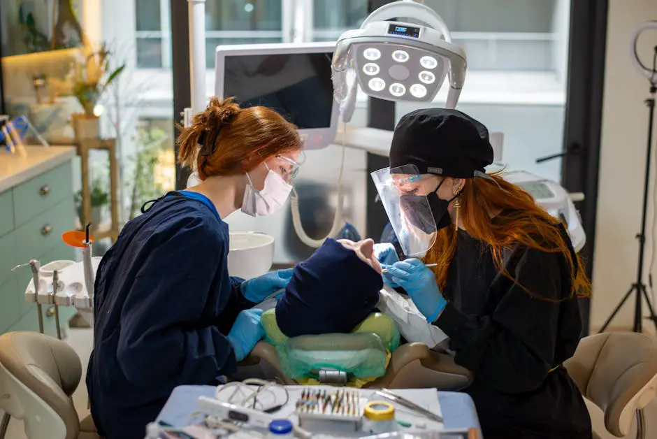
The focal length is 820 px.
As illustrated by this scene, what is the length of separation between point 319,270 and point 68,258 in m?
2.31

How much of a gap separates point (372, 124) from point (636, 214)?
48.8 inches

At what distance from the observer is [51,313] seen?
11.7 ft

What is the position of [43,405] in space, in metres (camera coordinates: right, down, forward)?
(-0.59, 0.39, 1.70)

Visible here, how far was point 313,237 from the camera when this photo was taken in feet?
12.3

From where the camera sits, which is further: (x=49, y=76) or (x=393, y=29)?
(x=49, y=76)

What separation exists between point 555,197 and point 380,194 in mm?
1242

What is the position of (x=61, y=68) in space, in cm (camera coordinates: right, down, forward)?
(-123, -69, 376)

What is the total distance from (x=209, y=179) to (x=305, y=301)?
0.45m

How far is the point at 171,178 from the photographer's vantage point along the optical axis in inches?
151

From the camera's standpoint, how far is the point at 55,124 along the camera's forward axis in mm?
3797

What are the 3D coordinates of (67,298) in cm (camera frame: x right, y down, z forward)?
(-71, 22, 223)

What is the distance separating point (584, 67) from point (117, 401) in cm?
261

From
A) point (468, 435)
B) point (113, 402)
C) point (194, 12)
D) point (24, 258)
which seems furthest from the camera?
point (24, 258)

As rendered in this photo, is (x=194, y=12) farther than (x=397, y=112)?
No

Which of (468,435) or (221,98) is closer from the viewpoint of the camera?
(468,435)

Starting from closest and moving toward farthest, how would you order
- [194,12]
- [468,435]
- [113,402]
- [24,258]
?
1. [468,435]
2. [113,402]
3. [194,12]
4. [24,258]

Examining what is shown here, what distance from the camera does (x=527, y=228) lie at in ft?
6.01

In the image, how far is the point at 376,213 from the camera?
3.65 metres

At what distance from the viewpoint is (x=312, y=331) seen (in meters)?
1.77

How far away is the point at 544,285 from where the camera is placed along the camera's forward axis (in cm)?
177

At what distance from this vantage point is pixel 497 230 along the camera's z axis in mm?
1861

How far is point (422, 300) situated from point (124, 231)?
2.26 feet
